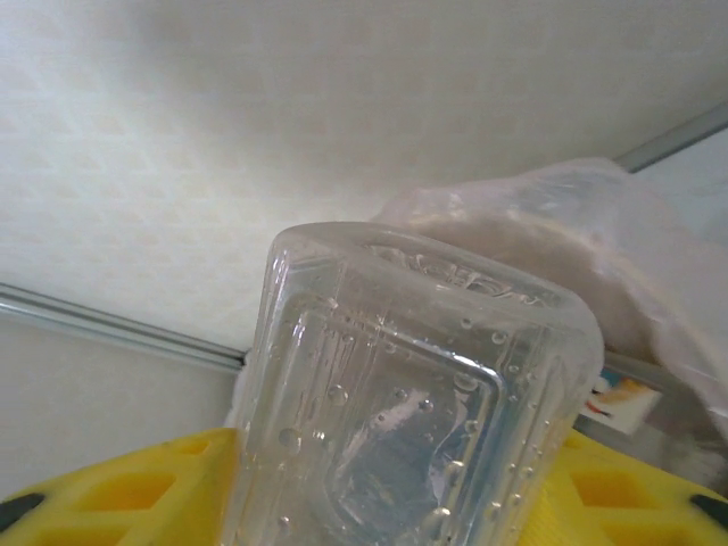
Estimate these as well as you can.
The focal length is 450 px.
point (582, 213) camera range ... 16 cm.
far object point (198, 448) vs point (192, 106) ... Point (192, 106).
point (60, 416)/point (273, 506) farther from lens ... Point (60, 416).
